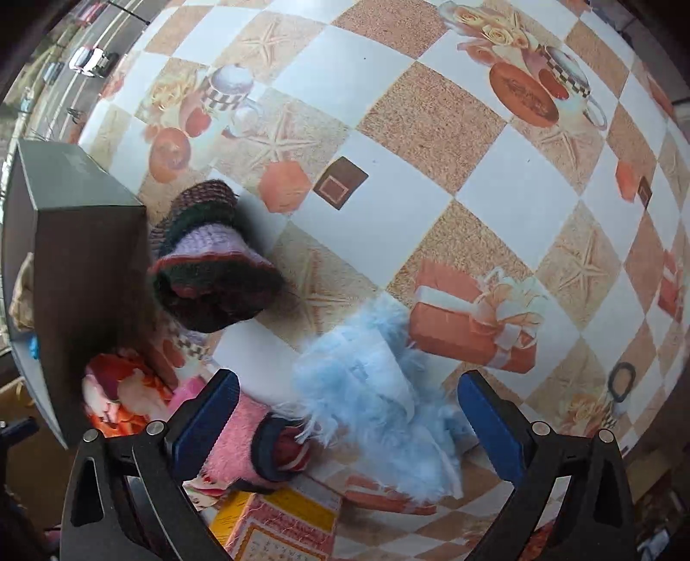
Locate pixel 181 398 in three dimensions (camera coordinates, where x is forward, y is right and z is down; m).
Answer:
(0.160, -0.125, 0.078)

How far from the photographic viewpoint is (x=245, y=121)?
0.130 m

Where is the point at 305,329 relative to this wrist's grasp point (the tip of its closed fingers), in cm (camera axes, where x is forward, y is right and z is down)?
(2.6, -2.6, -1.6)

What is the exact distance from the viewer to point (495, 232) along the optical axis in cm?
12.7

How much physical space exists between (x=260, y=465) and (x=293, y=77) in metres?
0.235

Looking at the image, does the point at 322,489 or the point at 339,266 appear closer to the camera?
the point at 339,266

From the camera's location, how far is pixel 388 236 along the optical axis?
13.6cm

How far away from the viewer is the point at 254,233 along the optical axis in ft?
0.477

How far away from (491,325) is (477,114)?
0.123 meters

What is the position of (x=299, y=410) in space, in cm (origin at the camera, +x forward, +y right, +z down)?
(16.9, -3.3, 7.9)

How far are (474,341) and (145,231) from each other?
24.2cm

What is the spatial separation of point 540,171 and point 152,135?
0.273 metres

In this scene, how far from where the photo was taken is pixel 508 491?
0.169 m

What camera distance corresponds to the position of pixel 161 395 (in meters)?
0.173

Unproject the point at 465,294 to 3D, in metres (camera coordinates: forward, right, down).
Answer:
(0.137, 0.065, -0.001)

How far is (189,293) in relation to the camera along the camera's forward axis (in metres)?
0.097

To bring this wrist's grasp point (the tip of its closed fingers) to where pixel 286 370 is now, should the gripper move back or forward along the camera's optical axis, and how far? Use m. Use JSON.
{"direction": "forward", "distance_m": 0.034}

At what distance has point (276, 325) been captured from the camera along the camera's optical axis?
157 mm

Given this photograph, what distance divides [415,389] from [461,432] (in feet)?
0.189

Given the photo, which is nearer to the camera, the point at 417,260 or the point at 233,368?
the point at 417,260

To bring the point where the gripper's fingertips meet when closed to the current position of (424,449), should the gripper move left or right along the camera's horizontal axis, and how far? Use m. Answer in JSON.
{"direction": "right", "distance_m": 0.042}

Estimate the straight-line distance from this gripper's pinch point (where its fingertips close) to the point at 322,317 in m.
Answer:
0.036

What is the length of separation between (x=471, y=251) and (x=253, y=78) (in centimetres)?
17.4

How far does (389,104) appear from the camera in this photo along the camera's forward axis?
0.118 meters
